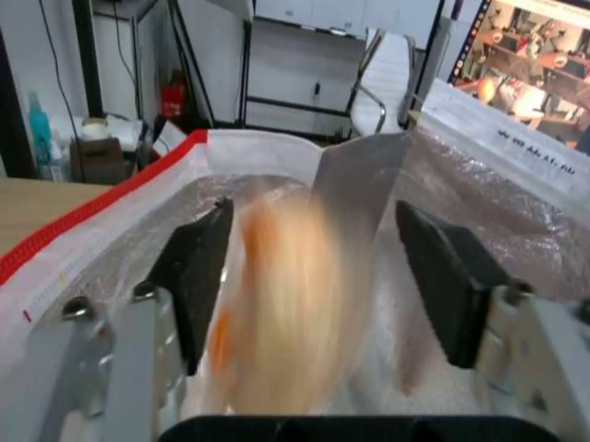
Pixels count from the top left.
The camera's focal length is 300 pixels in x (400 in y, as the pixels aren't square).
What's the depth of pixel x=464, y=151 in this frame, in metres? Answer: approx. 0.250 m
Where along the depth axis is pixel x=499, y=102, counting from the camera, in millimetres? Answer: approx. 1056 mm
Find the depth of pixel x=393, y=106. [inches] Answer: approx. 95.2 in
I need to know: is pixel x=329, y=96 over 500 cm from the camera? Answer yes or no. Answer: no
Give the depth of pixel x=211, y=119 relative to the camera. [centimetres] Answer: approx. 259.6 cm
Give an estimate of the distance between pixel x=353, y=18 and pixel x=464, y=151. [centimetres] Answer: approx. 267.2 cm
